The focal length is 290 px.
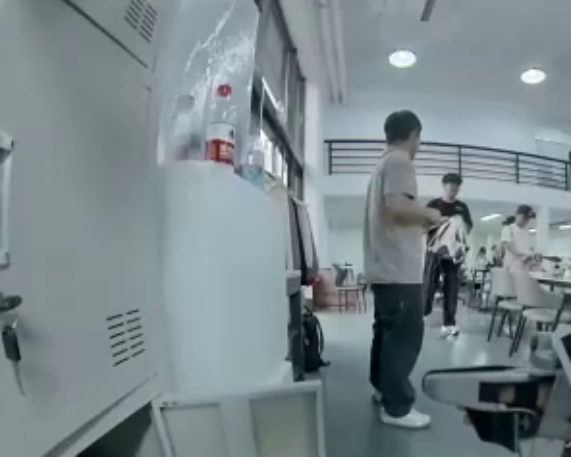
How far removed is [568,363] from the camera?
13.6 cm

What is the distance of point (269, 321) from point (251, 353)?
144 millimetres

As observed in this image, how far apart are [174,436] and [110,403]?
0.507ft

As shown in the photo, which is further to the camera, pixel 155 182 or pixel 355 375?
pixel 355 375

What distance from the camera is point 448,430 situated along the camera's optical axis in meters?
1.052

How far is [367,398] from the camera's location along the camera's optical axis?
1516 mm

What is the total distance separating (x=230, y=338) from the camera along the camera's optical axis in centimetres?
53.4

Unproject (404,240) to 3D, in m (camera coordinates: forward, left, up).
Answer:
(1.145, -0.483, -0.033)

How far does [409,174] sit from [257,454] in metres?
1.154

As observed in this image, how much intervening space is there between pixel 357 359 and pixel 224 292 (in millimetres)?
2011

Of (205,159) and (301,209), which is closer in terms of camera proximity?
(205,159)

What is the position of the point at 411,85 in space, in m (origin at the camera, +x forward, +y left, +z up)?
(5.407, -2.302, 2.928)

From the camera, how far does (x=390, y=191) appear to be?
1161 mm

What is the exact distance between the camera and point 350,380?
1788 mm

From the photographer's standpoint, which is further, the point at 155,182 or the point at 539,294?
the point at 539,294

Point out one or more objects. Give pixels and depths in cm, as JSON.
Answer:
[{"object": "door", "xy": [244, 432], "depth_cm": 38.3}]

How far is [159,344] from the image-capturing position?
414mm

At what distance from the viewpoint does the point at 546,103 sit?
4.465 m
